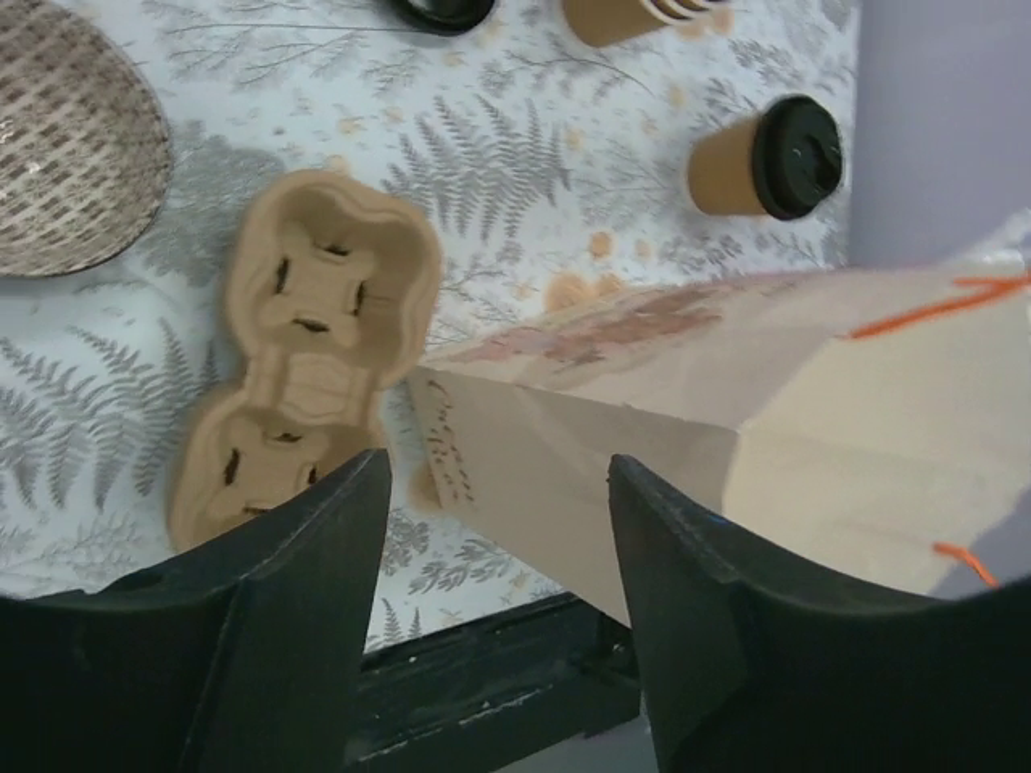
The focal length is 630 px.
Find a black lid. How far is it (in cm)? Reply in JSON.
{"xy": [796, 148], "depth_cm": 44.8}
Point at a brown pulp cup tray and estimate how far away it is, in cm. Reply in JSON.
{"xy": [334, 272], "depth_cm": 35.7}
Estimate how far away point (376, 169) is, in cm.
40.0
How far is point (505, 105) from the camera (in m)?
0.441
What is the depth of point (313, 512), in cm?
10.2
